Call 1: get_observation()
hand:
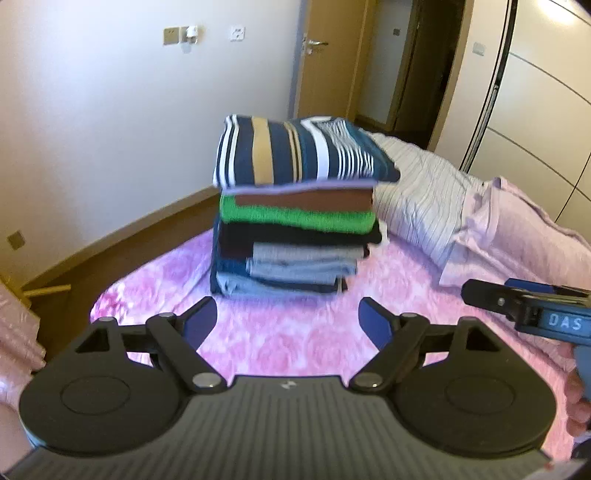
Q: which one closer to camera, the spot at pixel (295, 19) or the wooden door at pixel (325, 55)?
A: spot at pixel (295, 19)
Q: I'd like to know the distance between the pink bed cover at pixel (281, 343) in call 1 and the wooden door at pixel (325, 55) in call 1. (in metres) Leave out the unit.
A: 1.829
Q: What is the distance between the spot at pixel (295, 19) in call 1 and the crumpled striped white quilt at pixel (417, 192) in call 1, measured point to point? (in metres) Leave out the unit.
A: 1.332
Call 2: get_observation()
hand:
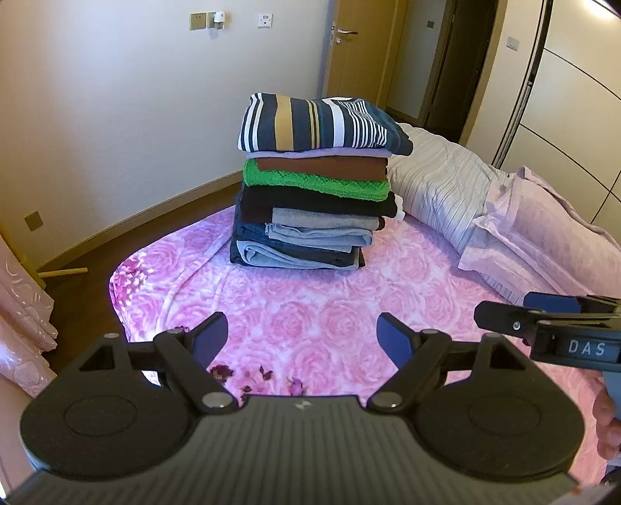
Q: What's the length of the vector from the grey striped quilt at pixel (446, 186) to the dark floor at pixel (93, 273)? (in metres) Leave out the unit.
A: 1.576
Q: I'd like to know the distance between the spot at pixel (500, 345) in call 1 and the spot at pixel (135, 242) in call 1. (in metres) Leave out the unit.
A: 1.622
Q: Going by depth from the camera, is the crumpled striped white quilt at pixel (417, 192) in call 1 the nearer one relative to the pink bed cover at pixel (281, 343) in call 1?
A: Nope
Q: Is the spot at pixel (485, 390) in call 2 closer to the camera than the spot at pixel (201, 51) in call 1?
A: Yep
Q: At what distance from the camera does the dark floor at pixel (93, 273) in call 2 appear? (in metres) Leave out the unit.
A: 1.172
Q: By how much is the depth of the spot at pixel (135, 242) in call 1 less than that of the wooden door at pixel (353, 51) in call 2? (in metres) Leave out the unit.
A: 0.259
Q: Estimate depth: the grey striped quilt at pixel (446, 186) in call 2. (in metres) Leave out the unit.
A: 0.852
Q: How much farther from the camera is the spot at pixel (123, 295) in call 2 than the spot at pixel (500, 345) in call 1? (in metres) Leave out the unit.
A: 0.482
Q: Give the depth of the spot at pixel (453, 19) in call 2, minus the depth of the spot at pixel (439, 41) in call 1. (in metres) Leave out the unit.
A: -0.376
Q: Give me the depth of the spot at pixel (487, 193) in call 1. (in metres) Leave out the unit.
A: 0.766
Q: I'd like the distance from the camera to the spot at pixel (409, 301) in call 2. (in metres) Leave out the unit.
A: 0.703
